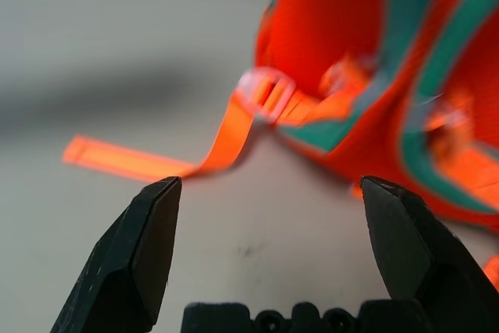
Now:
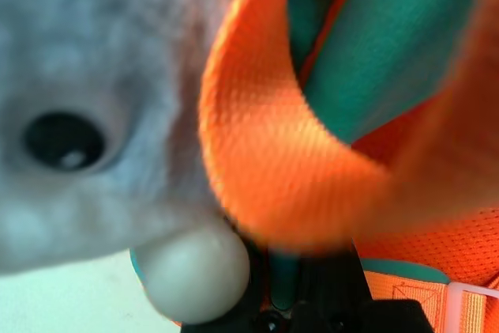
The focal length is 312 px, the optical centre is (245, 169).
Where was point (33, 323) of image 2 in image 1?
out of view
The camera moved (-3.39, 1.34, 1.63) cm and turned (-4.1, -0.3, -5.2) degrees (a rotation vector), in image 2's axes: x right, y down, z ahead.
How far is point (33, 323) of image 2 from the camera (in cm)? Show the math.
Same point in image 1: out of view, so can't triangulate
Depth by eye ≈ 19.0 cm
